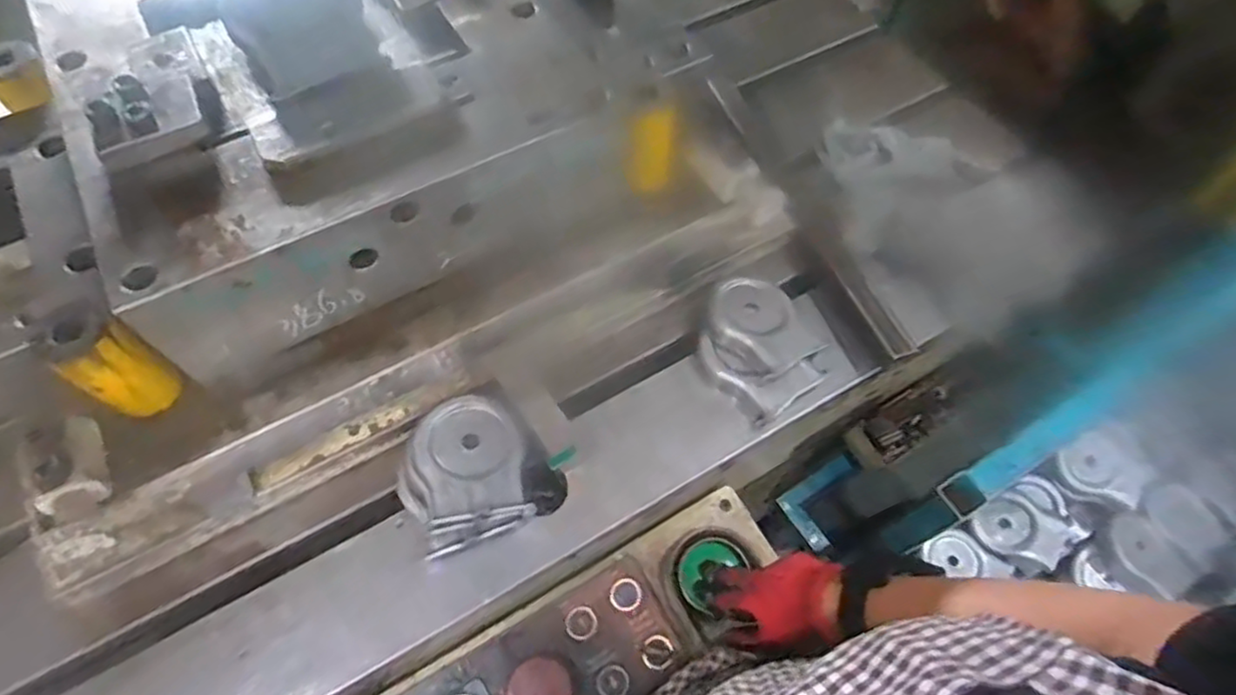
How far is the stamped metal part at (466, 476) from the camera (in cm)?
63.3
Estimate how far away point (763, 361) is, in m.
0.708
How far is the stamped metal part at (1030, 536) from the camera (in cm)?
104.9
